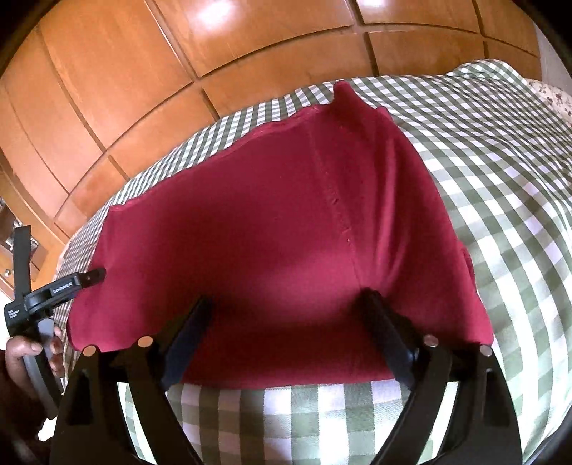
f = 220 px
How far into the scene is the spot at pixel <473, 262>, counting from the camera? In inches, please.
approximately 3.8 in
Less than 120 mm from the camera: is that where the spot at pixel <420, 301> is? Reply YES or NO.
YES
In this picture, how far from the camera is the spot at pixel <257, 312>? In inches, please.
approximately 4.7 in
